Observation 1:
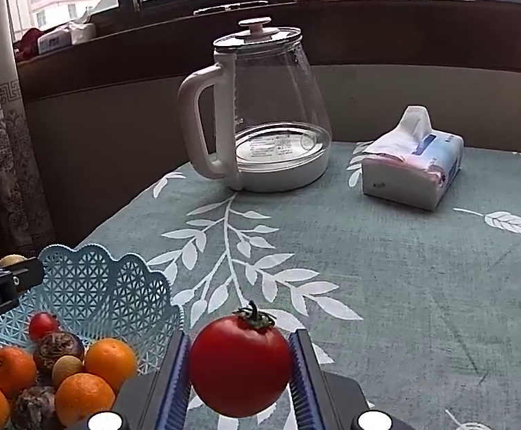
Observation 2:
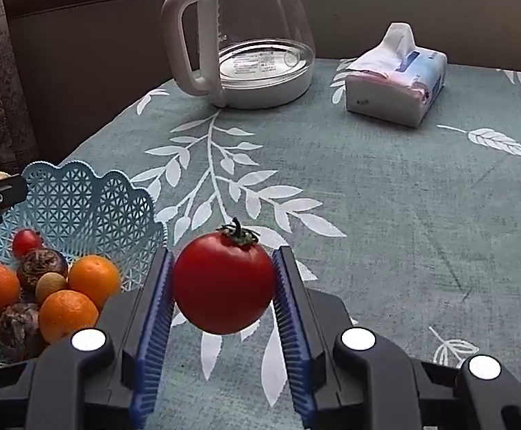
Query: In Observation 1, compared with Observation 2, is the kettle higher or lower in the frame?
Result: lower
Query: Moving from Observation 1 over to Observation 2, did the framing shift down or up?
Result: down
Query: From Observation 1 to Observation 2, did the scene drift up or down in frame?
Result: up
